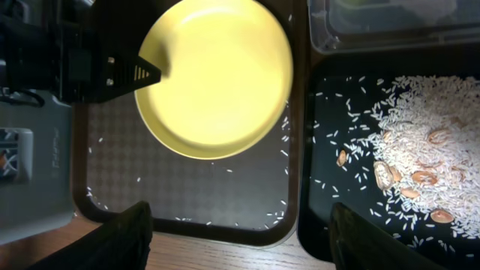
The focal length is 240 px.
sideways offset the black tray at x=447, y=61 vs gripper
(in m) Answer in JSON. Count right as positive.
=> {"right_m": 0.194}
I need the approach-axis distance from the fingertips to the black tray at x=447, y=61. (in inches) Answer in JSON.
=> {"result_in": 6.4}
